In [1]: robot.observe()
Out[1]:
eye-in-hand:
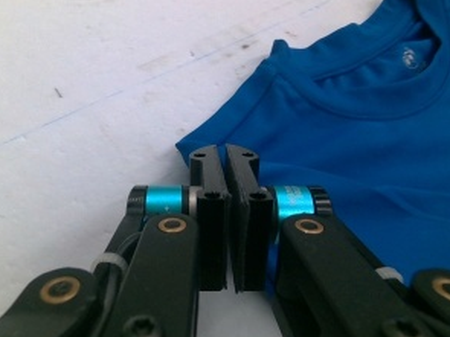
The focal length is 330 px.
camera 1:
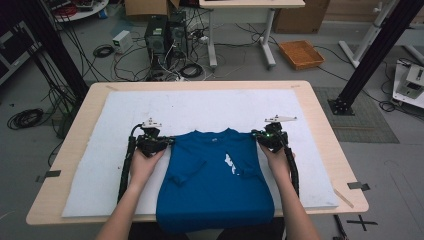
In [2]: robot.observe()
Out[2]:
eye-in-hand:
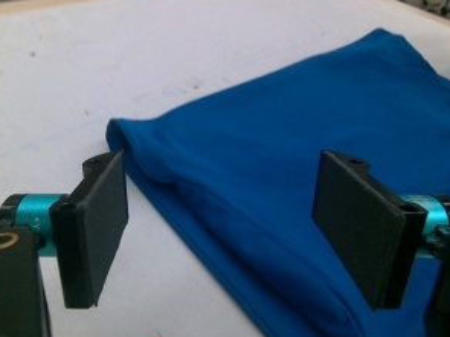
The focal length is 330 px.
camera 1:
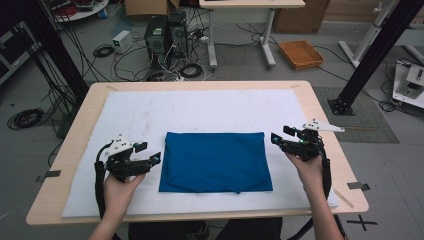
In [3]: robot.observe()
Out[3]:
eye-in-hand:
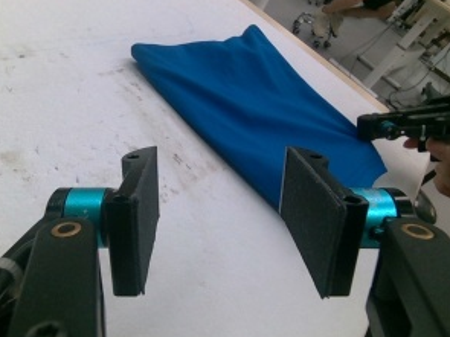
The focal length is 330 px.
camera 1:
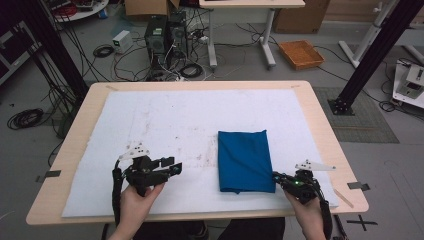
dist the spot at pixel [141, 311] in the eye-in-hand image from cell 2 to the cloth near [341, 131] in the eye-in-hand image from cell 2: 19.7cm
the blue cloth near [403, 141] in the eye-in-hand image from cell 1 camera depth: 16.1cm
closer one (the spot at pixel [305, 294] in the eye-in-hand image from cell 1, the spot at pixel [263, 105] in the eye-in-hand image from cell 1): the spot at pixel [305, 294] in the eye-in-hand image from cell 1
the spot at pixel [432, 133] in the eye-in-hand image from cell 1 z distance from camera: 17.2cm
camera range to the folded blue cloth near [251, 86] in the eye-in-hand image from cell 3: 35.1cm
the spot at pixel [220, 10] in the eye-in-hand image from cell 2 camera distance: 41.8cm
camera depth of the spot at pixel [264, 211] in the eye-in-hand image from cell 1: 8.0cm
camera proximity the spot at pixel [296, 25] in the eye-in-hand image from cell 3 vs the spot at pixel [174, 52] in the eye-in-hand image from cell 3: the spot at pixel [174, 52] in the eye-in-hand image from cell 3
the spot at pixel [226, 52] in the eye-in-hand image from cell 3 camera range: 35.3cm
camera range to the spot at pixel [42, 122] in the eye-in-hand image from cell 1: 12.0cm
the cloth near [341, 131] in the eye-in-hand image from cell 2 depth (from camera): 26.6cm
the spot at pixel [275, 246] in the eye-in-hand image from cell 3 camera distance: 22.7cm
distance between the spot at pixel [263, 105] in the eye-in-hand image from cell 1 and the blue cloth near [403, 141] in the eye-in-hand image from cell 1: 6.9cm
